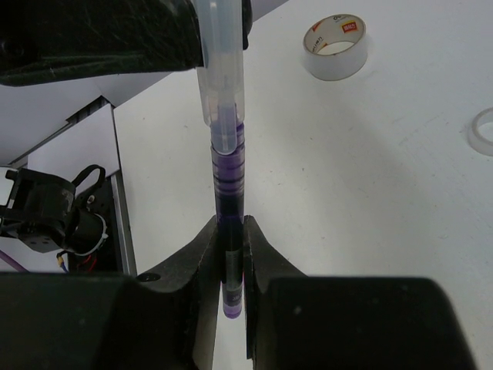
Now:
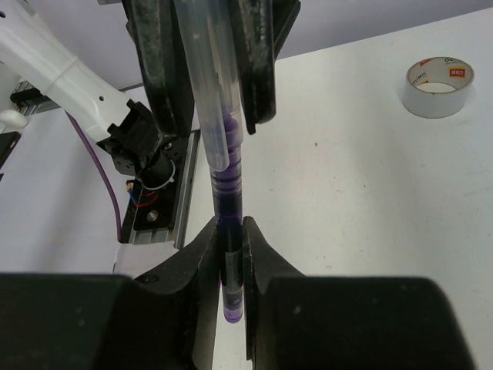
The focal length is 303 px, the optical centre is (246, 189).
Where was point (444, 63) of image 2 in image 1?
[334, 22]
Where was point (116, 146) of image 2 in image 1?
[20, 226]
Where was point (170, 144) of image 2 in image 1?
[92, 196]
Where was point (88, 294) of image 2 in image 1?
on the gripper
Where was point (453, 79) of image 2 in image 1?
[348, 34]
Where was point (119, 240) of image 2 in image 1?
hidden
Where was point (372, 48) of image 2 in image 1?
[264, 28]
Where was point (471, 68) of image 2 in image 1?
[359, 18]
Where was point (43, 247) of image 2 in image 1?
out of view
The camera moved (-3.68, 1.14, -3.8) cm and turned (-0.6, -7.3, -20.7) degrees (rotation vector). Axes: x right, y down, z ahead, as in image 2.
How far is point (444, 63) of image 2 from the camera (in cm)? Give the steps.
In image 1: (334, 22)
Lens distortion: small
Without the rotation = (334, 22) rotated by (0.6, 7.3, 20.7) degrees = (436, 60)
Disparity in x = 436 - 444 = -8 px, too small to triangulate
Depth by eye ~ 44.7 cm
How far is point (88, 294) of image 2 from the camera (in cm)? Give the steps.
In image 1: it moves with the camera, so can't triangulate
Depth by eye ~ 3.3 cm
